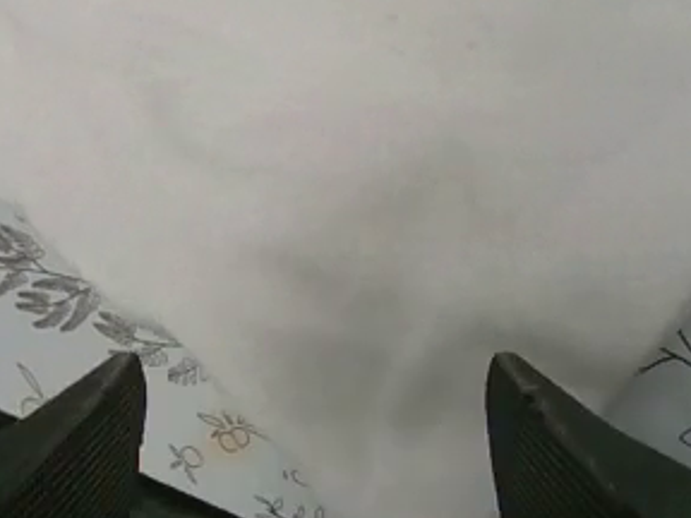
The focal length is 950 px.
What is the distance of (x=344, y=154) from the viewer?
19.5 cm

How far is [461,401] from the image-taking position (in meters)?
0.195

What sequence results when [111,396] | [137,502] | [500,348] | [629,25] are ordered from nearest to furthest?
[111,396] < [629,25] < [500,348] < [137,502]

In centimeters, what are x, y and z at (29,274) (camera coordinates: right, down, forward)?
(-8.2, 0.4, 24.3)

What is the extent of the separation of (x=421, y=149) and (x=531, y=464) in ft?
0.283

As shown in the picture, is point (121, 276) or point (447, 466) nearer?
point (447, 466)

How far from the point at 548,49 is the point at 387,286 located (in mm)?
58

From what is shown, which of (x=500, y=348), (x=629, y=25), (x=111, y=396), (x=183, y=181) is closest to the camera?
(x=111, y=396)

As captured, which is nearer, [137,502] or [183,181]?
[183,181]

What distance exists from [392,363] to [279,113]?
2.28 inches

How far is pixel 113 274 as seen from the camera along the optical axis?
23.0cm

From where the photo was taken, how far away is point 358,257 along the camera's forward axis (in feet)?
0.651

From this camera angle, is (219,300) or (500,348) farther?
(219,300)

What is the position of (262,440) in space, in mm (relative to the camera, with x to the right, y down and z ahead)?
(-20, 42, 221)

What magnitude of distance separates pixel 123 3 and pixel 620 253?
4.76 inches

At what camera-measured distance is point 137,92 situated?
0.215 metres

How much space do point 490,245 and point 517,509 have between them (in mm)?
71

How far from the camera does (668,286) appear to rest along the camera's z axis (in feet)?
0.563

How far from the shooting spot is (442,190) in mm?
187

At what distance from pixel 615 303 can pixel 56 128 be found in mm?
137

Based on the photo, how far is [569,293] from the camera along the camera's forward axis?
0.590ft

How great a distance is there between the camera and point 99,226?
0.229 metres

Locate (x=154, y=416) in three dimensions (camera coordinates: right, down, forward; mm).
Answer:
(-48, 39, 235)
